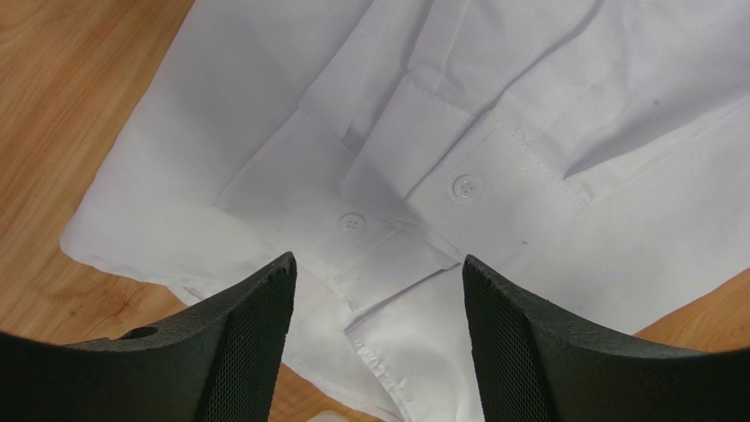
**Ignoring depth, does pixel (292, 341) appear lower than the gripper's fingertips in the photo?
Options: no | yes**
yes

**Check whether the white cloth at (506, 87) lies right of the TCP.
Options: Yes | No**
Yes

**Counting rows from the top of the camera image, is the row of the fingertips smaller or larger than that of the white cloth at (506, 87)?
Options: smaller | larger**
larger

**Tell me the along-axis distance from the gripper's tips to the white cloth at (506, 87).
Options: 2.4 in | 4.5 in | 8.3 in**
2.4 in

